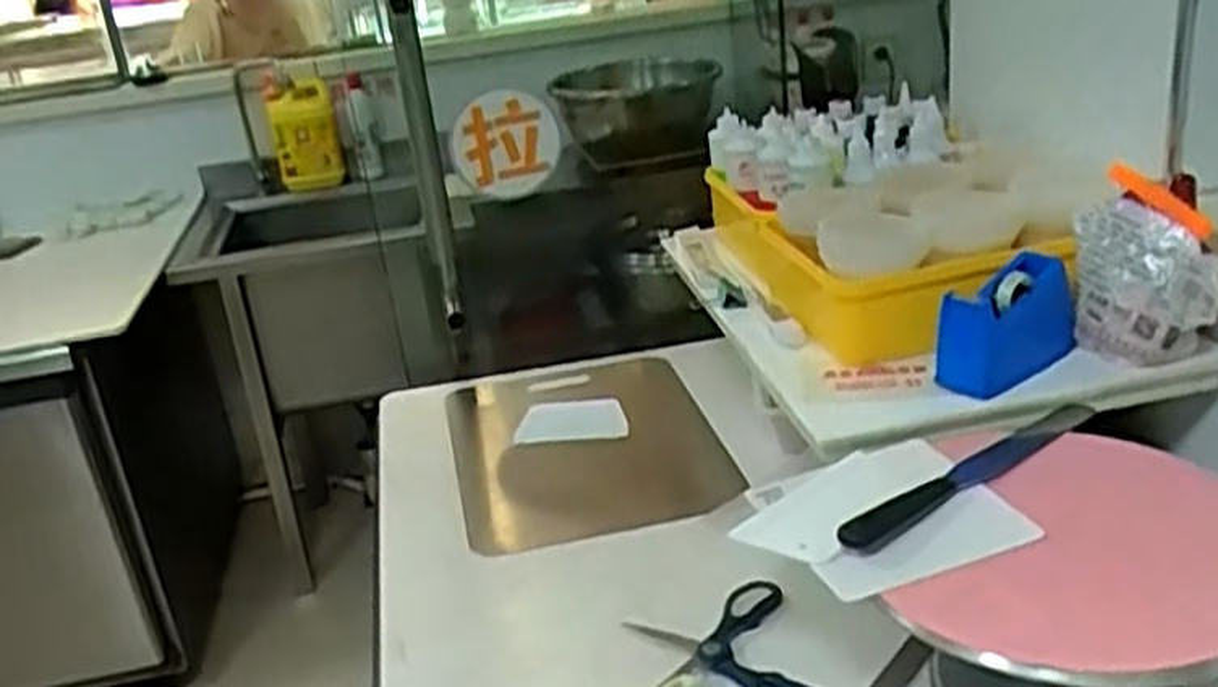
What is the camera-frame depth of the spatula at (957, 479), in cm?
86.2
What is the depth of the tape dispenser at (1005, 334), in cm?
100.5
